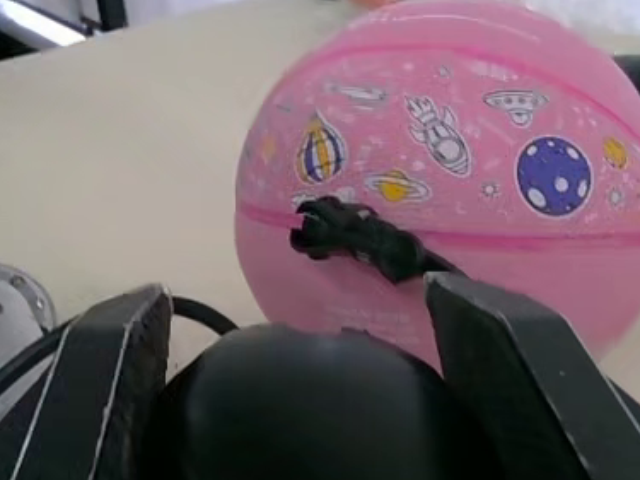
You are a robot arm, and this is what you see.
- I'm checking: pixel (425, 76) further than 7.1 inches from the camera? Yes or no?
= Yes
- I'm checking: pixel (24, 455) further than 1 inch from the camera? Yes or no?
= Yes
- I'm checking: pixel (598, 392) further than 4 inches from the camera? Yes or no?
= No
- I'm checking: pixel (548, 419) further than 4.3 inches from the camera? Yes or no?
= No
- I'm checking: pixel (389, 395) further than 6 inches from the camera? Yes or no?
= No
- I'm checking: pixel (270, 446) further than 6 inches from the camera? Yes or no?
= No
